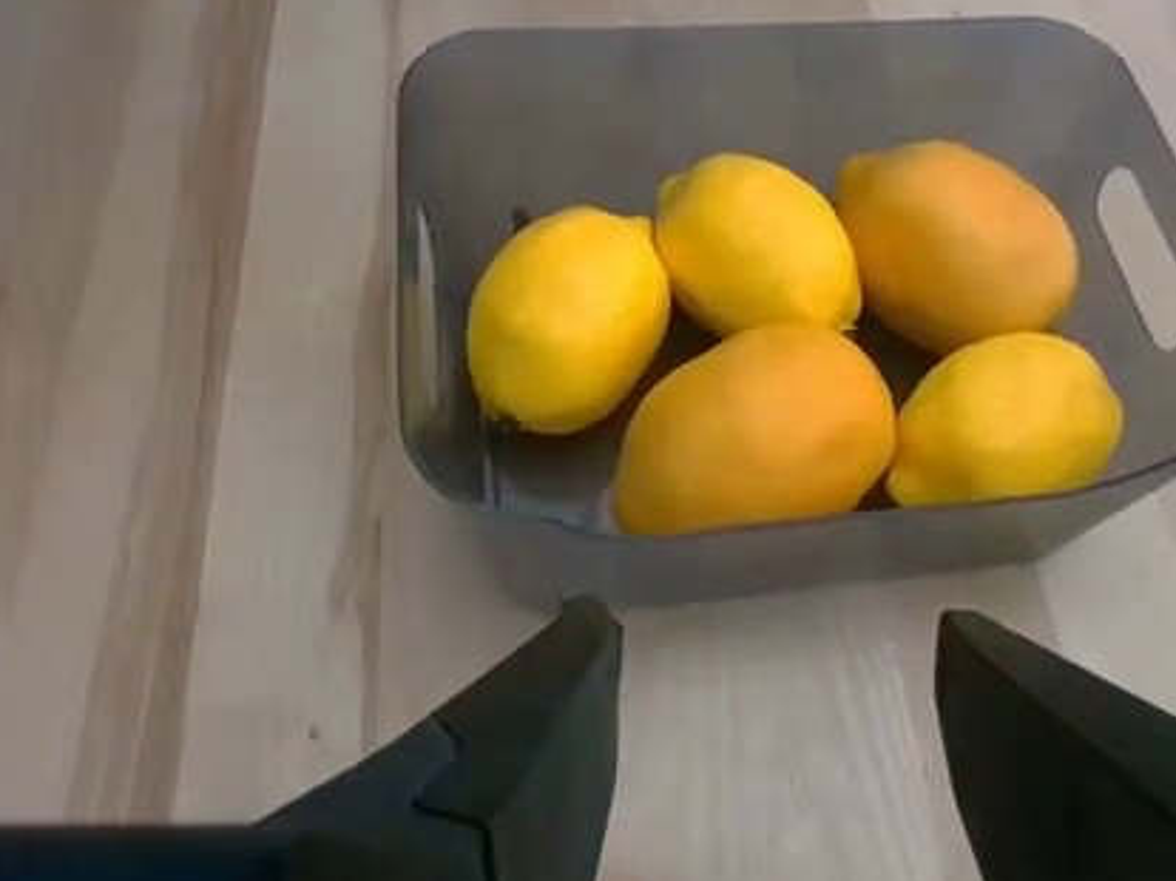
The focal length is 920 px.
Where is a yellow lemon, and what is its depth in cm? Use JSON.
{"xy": [1012, 416], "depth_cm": 23.0}
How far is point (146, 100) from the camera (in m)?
0.324
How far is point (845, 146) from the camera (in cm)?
27.9
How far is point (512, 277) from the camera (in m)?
0.241
